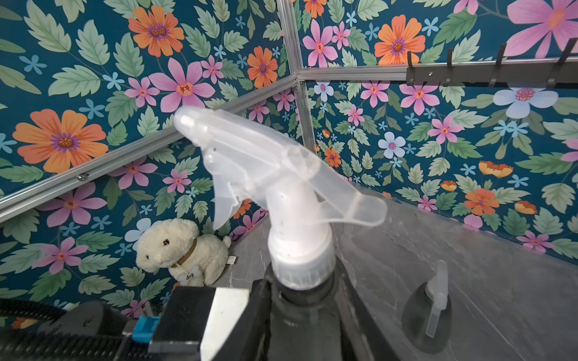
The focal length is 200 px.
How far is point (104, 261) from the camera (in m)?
0.494
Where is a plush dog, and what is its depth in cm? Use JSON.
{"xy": [184, 249], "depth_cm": 53.4}
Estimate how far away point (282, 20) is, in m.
0.652
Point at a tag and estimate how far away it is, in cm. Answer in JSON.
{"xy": [188, 276], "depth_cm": 54.7}
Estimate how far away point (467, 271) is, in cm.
48.9
